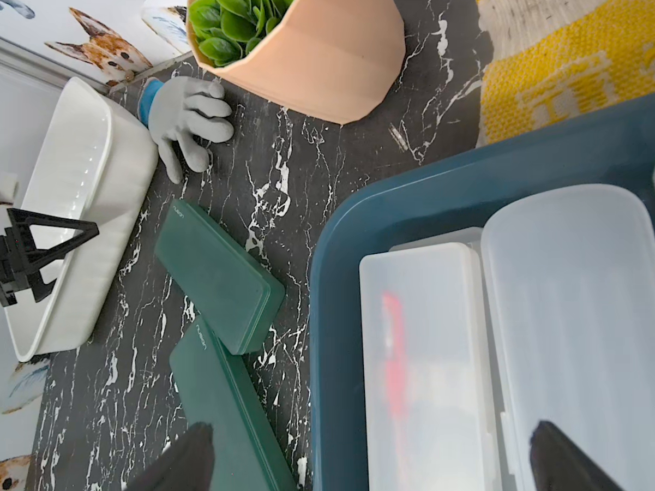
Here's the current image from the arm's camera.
Which way should I slide the crop box to centre the blue tub at (604, 147), left or right?
=> Right
Could the gripper sweep through the whole left half of the photo and hit the part of the blue tub at (604, 147)?
=> No
